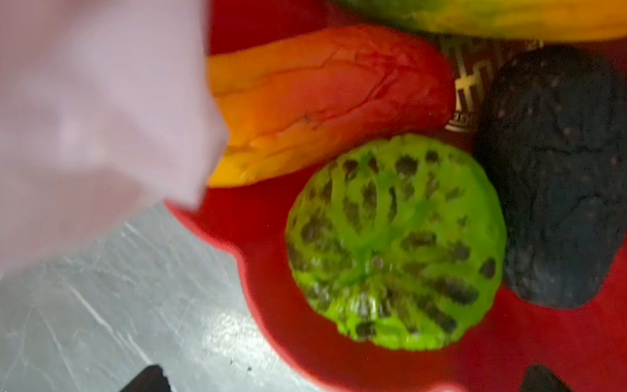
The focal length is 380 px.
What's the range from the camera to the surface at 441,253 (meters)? The camera is 0.102m from the surface at 441,253.
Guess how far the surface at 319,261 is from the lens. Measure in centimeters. The depth is 11.4cm.
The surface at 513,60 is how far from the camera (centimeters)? Depth: 12.3cm.
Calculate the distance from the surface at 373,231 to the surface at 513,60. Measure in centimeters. The distance is about 7.7cm.
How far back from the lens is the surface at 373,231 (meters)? Roughly 0.109m.
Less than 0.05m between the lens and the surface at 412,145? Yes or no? No
